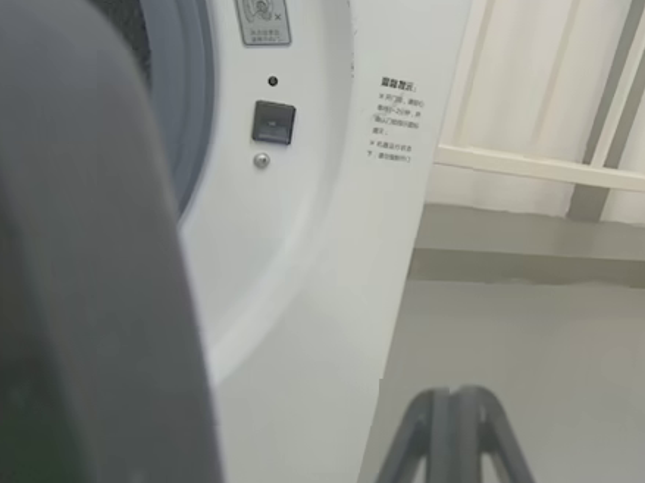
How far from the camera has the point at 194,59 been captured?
36.8cm

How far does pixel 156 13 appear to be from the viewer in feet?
1.159

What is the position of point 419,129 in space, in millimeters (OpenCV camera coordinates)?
(54, -61, 401)

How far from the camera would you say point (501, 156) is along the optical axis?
1.391 metres

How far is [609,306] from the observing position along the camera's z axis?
4.494 feet

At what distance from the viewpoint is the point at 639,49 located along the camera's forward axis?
137.6 cm

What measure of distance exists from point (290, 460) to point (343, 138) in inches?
8.50

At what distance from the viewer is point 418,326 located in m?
1.172

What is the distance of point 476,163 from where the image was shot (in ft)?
4.529

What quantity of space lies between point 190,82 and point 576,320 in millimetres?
1087

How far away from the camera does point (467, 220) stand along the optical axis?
1498 millimetres

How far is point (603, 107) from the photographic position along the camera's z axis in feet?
4.787

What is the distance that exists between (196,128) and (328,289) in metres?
0.116

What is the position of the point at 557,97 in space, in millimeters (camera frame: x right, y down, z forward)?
(476, -294, 1426)

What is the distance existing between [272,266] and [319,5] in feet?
0.475

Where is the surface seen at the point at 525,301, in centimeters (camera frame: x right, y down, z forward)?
(38.5, 11.7, 133.5)
